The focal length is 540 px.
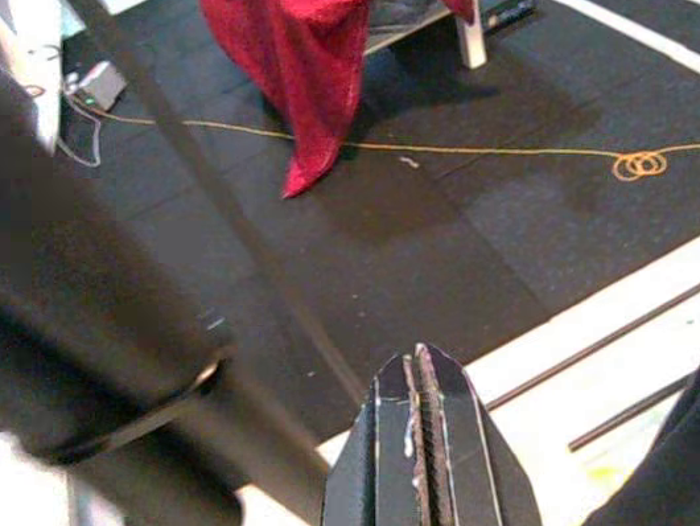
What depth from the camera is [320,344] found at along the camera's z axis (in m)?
0.57

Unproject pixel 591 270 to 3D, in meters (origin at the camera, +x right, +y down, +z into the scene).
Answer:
(0.442, 0.014, 0.957)

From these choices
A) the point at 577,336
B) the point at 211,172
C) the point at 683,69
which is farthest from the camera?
the point at 683,69

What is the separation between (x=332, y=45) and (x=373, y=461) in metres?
1.15

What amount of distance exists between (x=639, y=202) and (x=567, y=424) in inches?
19.08

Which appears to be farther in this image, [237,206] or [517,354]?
[517,354]

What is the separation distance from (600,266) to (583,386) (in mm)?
246

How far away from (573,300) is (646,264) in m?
0.15

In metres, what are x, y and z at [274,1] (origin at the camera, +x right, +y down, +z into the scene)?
(-0.154, -0.530, 1.109)

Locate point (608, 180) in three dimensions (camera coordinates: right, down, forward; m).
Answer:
(0.528, -0.169, 1.072)

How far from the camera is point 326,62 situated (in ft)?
3.76

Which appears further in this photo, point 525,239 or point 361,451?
point 525,239

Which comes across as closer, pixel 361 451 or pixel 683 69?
pixel 361 451

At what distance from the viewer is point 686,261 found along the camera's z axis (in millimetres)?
911

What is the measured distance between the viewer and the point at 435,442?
0.254 feet

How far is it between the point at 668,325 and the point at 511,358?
0.26 m

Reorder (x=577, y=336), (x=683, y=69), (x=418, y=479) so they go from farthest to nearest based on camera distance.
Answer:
(x=683, y=69) → (x=577, y=336) → (x=418, y=479)

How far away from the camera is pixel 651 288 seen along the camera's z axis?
897 millimetres

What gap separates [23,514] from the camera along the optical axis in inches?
23.32

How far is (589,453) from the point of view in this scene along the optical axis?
2.521 feet

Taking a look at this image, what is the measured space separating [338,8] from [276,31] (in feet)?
0.50

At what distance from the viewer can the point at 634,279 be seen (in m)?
0.92

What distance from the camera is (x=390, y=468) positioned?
0.07m
